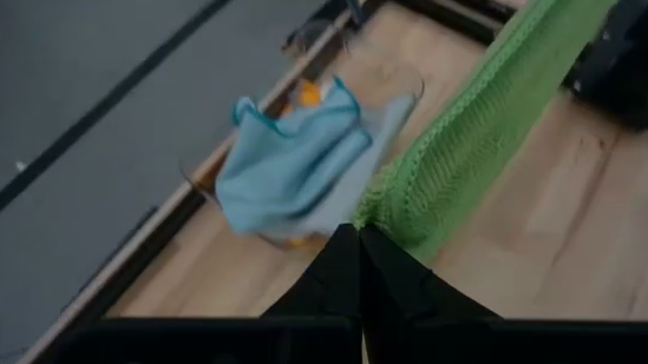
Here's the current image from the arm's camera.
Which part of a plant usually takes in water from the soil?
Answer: The roots
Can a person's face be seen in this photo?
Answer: No, there is no person's face in view.
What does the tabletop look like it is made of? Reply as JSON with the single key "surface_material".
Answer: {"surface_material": "wood"}
Could you work out the distance between the spot at x=95, y=63 and the light blue towel @ x=289, y=172? Answer in millimeters.
Answer: ~1699 mm
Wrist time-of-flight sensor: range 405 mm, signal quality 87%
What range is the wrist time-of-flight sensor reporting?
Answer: The sensor is reporting a range of 405 mm.
Work out how much farther the spot at x=610, y=114 lies from the camera than the spot at x=250, y=302 does. Answer in millimeters.
Answer: ~74 mm
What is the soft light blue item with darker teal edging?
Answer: A cloth or towel
What margin of depth does the spot at x=95, y=63 have over the light blue towel @ x=289, y=172? Answer in millimeters.
Answer: ~1285 mm
